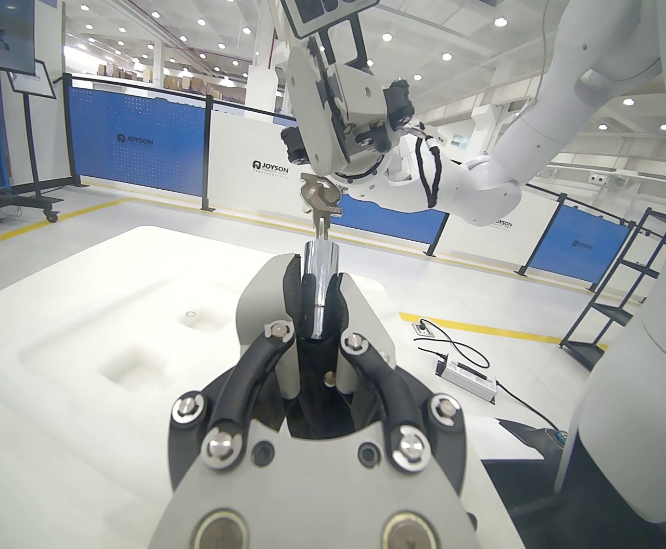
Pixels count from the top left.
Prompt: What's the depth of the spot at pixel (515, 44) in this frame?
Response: Roughly 10.8 ft.

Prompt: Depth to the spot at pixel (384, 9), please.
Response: Roughly 10.8 ft.

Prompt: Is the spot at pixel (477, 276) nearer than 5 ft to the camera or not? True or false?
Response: False.

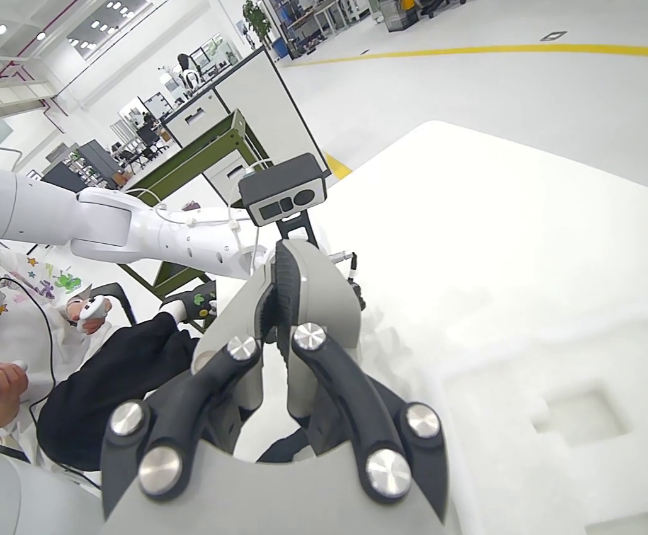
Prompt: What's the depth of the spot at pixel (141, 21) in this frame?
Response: Roughly 14.3 ft.

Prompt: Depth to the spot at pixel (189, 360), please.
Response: Roughly 2.2 ft.

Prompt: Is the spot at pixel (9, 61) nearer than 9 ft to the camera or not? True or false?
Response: False.

